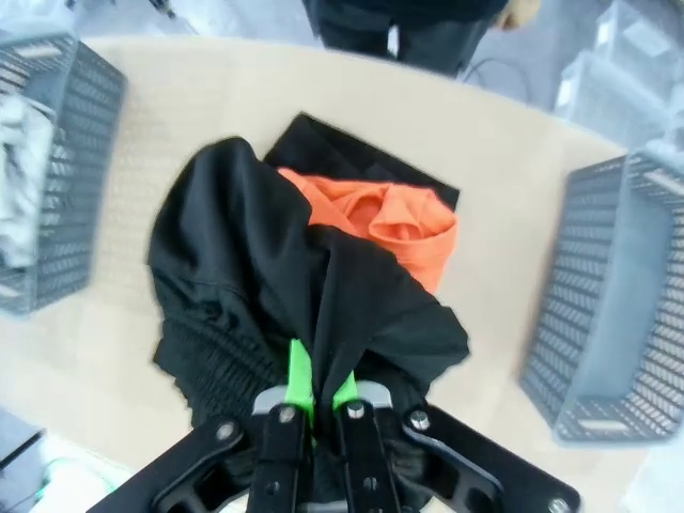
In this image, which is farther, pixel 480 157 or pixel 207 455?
pixel 480 157

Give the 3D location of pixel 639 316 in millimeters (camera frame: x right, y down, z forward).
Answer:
(414, 71, 422)

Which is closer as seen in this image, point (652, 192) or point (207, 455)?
point (207, 455)

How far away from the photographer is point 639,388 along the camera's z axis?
412 mm

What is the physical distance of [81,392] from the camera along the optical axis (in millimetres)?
448

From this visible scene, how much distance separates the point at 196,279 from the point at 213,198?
0.040 meters

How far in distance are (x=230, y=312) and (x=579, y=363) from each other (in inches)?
12.33

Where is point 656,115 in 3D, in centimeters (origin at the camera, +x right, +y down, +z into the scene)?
(129.9, -61.5, 112.5)

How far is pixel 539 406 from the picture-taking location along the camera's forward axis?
367 millimetres

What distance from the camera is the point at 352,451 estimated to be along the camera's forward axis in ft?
0.285

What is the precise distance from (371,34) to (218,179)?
1.738 feet

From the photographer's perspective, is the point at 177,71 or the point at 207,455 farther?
the point at 177,71

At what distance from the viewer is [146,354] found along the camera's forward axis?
1.430ft

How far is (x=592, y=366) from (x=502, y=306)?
0.172 meters

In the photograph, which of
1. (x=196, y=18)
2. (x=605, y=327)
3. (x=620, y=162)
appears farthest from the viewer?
(x=196, y=18)

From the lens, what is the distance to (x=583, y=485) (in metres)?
0.461

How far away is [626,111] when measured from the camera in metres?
1.171

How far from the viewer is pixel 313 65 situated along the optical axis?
0.391m

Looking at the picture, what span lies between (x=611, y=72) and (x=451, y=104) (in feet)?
4.021

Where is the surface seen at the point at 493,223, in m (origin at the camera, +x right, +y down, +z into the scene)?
(0.171, -0.047, 0.411)

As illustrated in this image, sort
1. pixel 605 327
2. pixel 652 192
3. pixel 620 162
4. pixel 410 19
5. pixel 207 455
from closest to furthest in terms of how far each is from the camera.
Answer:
pixel 207 455 < pixel 620 162 < pixel 652 192 < pixel 605 327 < pixel 410 19

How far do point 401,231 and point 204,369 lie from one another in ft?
0.718

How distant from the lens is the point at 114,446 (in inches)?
18.04
